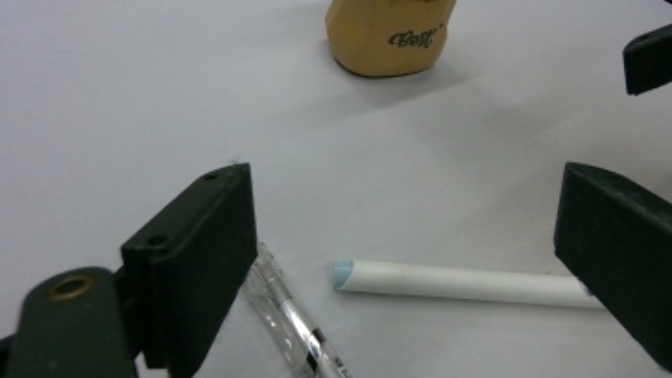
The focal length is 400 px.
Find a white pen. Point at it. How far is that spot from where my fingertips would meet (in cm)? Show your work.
Where the fingertips would meet: pixel (408, 183), depth: about 11.4 cm
White pen: pixel (464, 284), depth: about 17.0 cm
Forward = object depth - fingertip depth = 17.0 - 11.4 = 5.6 cm
Right of the fingertips: about 2.9 cm
Down from the fingertips: about 4.7 cm
Straight-line distance = sqrt(forward^2 + right^2 + down^2) = sqrt(5.6^2 + 2.9^2 + 4.7^2) = 7.9 cm
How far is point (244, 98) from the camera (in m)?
0.24
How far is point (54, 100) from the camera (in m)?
0.21
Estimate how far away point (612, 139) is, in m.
0.27
